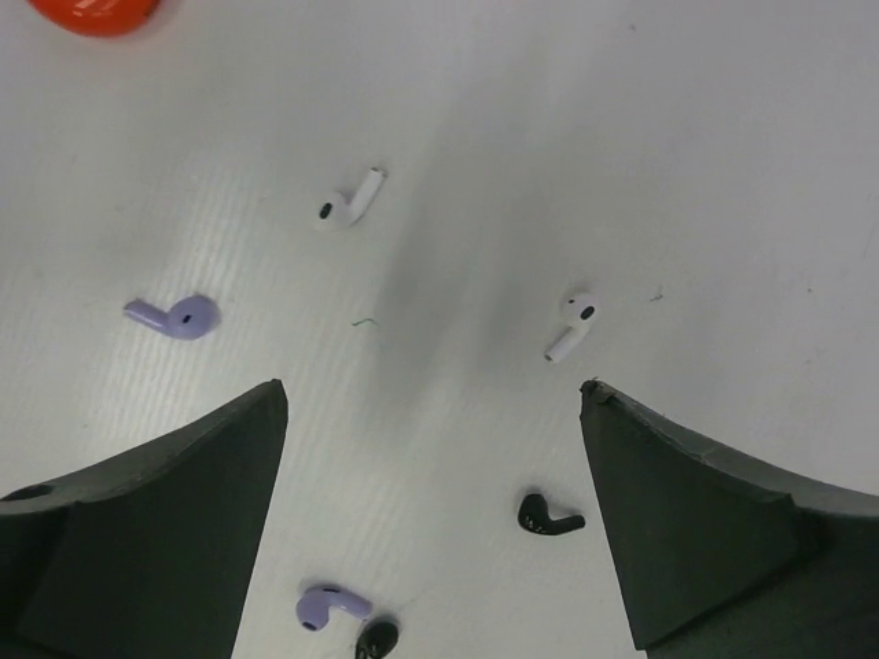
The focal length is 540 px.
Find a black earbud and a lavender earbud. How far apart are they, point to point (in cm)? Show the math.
Black earbud: at (536, 521), depth ≈ 23.3 cm
Lavender earbud: at (194, 316), depth ≈ 20.2 cm
Difference in the image plane ≈ 16.1 cm
Depth difference = 23.3 - 20.2 = 3.1 cm
Straight-line distance = √(difference in the image plane² + depth difference²) = √(16.1² + 3.1²) = 16.4 cm
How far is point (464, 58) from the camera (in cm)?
20.3
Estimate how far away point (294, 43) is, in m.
0.196
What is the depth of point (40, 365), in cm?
20.8
